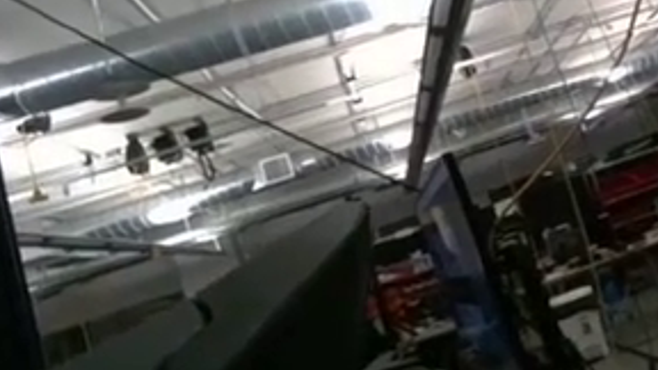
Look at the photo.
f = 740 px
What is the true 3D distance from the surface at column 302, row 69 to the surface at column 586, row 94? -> 2.1 m.
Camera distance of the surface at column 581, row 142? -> 5.5 m.
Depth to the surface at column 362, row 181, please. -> 5.6 m.
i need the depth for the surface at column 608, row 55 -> 5.2 m.
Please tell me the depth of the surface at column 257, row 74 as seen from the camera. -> 4.9 m.
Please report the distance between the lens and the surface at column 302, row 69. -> 5.1 m.
